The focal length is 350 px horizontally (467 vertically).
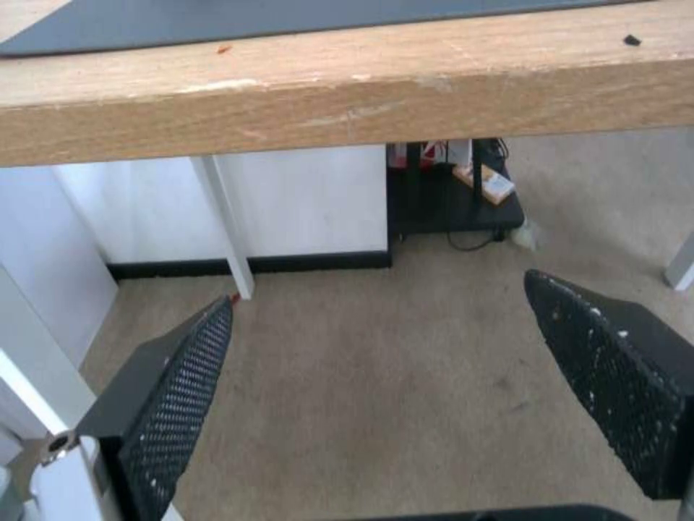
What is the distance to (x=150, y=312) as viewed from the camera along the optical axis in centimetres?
119.4

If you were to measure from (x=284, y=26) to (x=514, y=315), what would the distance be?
1.020 metres

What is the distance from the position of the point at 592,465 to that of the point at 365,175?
77.2 cm

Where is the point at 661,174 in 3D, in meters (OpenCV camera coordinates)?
(1.182, -0.259, 1.326)

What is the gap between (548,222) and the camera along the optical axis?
122.6 centimetres

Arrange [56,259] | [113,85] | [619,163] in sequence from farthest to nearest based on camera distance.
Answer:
[619,163] > [56,259] > [113,85]

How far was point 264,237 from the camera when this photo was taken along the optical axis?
45.78 inches

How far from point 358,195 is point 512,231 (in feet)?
1.793

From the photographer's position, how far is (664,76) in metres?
0.129

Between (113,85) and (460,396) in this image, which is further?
(460,396)

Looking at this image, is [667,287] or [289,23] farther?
[667,287]

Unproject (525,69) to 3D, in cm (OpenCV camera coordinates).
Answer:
(6.6, -5.5, 13.1)

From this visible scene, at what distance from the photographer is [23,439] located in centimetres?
87.3

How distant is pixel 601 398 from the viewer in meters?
0.087

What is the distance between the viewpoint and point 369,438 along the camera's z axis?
86.4 centimetres

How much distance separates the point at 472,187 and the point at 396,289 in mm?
412

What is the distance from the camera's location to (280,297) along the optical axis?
1135 millimetres

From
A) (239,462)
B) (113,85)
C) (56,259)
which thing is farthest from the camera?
(56,259)

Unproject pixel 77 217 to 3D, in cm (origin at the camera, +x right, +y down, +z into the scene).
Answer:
(-92.1, -12.2, 116.4)

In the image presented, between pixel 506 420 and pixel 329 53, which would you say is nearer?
pixel 329 53

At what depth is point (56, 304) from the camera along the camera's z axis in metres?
1.059

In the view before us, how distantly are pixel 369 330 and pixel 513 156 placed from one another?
896 millimetres

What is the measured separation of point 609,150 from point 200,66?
1739 millimetres
